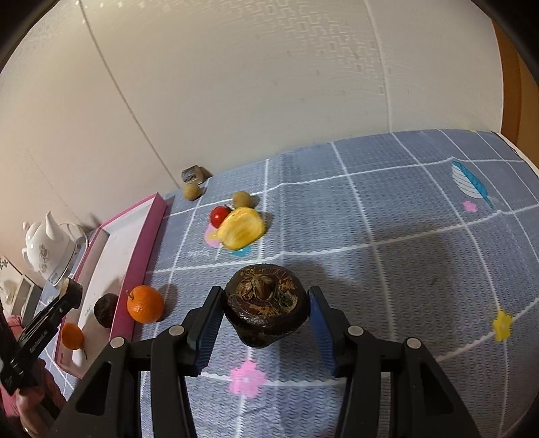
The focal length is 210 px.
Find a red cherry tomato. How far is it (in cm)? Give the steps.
Location: (218, 215)
Edges: (211, 223), (225, 206)
Size in pixels = √((225 − 211)² + (223 − 206)²) = 22 px
True size ≈ 2.5 cm
Depth = focal length × true size / size in pixels = 210 × 2.5 / 22 = 23.9 cm
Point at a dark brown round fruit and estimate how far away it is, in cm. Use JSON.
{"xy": [266, 305], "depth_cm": 10.1}
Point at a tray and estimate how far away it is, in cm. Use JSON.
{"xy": [113, 265], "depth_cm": 27.7}
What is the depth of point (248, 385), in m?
0.119
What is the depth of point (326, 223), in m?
0.192
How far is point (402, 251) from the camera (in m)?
0.144
